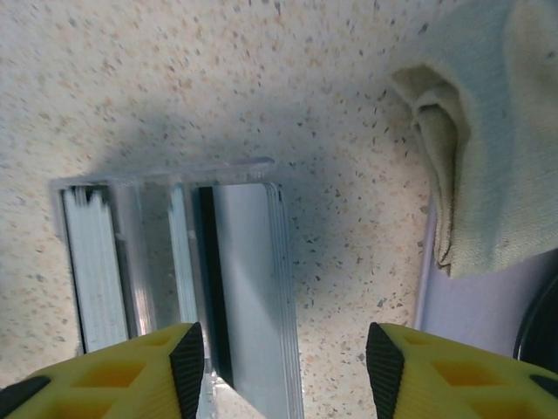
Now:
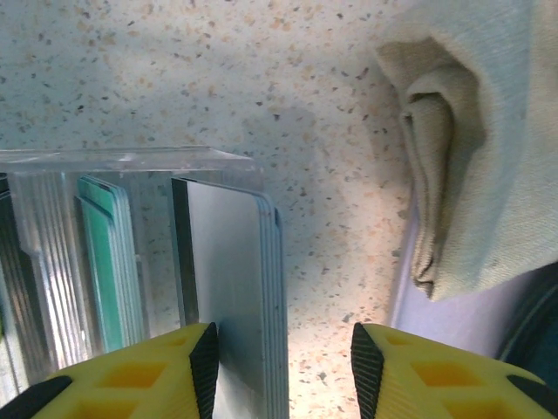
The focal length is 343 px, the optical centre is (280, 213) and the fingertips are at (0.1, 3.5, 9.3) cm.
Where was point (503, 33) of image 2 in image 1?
[476, 55]
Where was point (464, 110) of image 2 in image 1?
[457, 115]
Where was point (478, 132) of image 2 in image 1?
[467, 130]
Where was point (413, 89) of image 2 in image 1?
[419, 103]
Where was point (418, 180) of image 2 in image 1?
[431, 176]
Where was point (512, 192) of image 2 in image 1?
[513, 182]
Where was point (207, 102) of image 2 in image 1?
[258, 126]
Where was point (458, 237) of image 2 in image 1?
[463, 217]
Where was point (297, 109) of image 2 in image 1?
[330, 127]
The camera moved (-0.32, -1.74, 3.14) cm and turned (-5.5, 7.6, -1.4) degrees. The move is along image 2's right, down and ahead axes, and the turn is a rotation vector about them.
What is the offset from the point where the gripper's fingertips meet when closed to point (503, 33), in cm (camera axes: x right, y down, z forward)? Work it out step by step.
Same point in image 1: (476, 55)
Lens distortion: small
With the camera's turn undone = (476, 55) rotated by (5.5, -7.6, 1.4) degrees = (431, 30)
Parallax in x = 431 - 503 = -72 px
Pixels from centre = 431 - 280 = 151 px
Depth = (focal length × move right - pixels from centre × move ahead) / parallax = (343 × (-0.32) - 151 × 3.14) / (-72) = (-109.76 - 474.14) / (-72) = -583.9 / (-72) = 8.1 cm
Right of the camera = (x - centre x) × depth / focal length = (503 - 280) × 8.1 / 343 = 5.3 cm
Down from the camera = (y - centre y) × depth / focal length = (33 - 213) × 8.1 / 343 = -4.3 cm
Offset = (right, down, depth) - fingertips = (5.3, -4.3, 8.1) - (0.1, 3.5, 9.3) = (5.2, -7.8, -1.2) cm
Between the fingers? no
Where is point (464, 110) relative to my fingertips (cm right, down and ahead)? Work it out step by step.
Same point in image 1: (457, 115)
Lens distortion: small
With the camera's turn undone = (457, 115) rotated by (5.5, -7.6, 1.4) degrees = (410, 89)
Parallax in x = 410 - 464 = -54 px
Pixels from centre = 410 - 280 = 130 px
Depth = (focal length × move right - pixels from centre × move ahead) / parallax = (343 × (-0.32) - 130 × 3.14) / (-54) = (-109.76 - 408.2) / (-54) = -517.96 / (-54) = 9.6 cm
Right of the camera = (x - centre x) × depth / focal length = (464 - 280) × 9.6 / 343 = 5.1 cm
Down from the camera = (y - centre y) × depth / focal length = (110 - 213) × 9.6 / 343 = -2.9 cm
Offset = (right, down, depth) - fingertips = (5.1, -2.9, 9.6) - (0.1, 3.5, 9.3) = (5.0, -6.4, 0.3) cm
Between the fingers? no
